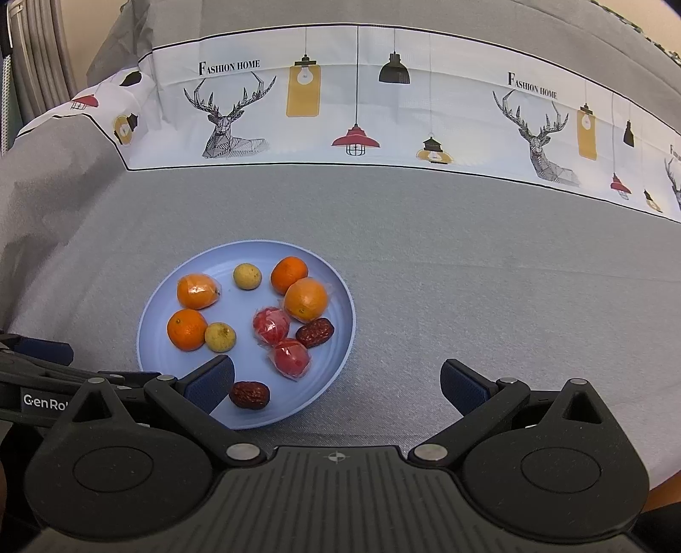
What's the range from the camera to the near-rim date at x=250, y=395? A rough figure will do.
The near-rim date at x=250, y=395 has a depth from the camera of 223 mm.
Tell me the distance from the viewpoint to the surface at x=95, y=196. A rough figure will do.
The range from the camera to the surface at x=95, y=196 is 410 mm.
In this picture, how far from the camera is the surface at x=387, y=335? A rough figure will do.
The surface at x=387, y=335 has a depth from the camera of 283 mm.
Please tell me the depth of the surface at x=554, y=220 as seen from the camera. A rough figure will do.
The distance from the camera to the surface at x=554, y=220 is 407 mm.
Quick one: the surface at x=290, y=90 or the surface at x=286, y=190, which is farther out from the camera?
Given the surface at x=286, y=190 and the surface at x=290, y=90, the farther one from the lens is the surface at x=290, y=90.
